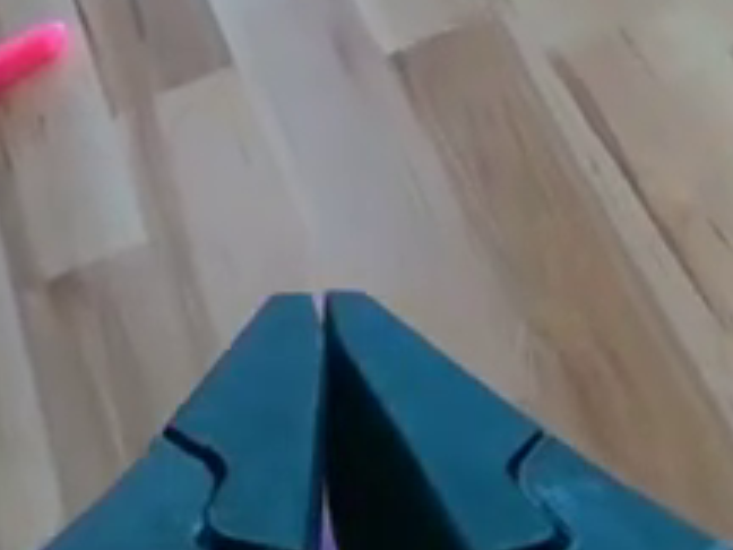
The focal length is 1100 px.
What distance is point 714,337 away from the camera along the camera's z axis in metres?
0.30

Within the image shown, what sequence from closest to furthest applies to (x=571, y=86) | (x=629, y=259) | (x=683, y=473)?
(x=683, y=473)
(x=629, y=259)
(x=571, y=86)

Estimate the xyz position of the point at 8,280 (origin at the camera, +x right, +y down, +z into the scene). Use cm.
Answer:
(-10.8, 0.2, 32.5)

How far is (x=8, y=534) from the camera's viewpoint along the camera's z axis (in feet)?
0.96

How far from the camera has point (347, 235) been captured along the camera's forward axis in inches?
12.58

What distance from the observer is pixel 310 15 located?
1.166 feet

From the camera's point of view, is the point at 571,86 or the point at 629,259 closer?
the point at 629,259

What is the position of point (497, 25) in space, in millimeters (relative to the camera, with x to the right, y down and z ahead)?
(40, -78, 345)

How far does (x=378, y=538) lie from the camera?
8.4 cm

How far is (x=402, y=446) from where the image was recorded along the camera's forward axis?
77mm

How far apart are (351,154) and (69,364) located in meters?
0.10

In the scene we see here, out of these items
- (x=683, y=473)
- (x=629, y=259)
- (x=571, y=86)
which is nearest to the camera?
(x=683, y=473)

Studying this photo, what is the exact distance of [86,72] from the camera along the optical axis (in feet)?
1.17

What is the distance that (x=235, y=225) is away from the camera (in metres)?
0.33

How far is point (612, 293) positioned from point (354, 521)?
0.735 ft

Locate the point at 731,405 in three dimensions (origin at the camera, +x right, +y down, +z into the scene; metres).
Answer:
(0.088, 0.031, 0.289)

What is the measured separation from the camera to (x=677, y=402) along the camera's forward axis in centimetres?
29.1

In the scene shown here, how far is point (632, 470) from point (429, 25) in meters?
0.15

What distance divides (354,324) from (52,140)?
10.62 inches

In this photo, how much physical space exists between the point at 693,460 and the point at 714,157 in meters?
0.09

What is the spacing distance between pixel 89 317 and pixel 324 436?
248 millimetres

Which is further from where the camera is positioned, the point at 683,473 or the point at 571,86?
the point at 571,86
